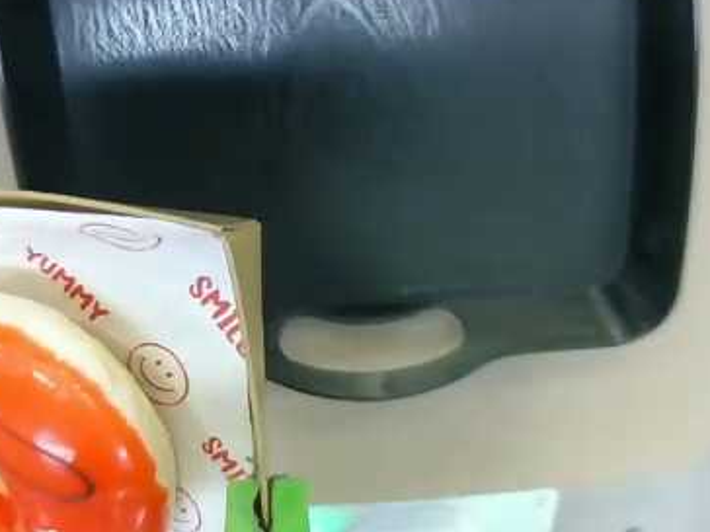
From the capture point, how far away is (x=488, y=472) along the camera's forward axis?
14.73 inches

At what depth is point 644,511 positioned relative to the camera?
5.121 feet

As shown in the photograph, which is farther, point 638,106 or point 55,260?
point 638,106

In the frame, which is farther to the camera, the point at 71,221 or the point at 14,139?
the point at 14,139

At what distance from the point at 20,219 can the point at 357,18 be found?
0.614 ft

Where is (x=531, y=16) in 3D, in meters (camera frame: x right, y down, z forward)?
(0.076, -0.105, 0.282)

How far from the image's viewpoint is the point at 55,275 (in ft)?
0.433

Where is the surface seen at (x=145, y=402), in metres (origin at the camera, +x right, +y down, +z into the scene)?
(-0.041, 0.027, 0.134)

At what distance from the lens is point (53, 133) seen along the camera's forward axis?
277 millimetres

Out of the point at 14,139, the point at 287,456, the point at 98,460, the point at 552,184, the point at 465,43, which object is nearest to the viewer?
the point at 98,460

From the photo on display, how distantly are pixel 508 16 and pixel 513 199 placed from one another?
0.266ft

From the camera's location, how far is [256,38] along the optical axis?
0.911ft

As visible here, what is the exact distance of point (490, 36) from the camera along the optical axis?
284mm

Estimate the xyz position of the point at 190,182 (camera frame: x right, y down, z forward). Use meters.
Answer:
(-0.070, -0.037, 0.299)

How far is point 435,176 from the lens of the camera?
306 millimetres

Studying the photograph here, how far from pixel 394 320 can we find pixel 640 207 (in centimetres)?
12.8

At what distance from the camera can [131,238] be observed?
0.128 meters

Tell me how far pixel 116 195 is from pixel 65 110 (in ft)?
0.146

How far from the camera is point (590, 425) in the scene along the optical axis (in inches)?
14.48

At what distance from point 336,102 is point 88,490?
0.202 metres

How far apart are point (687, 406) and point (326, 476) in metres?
0.210

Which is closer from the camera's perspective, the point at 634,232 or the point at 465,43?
the point at 465,43

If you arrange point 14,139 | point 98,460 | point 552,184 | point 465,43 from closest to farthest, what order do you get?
1. point 98,460
2. point 14,139
3. point 465,43
4. point 552,184
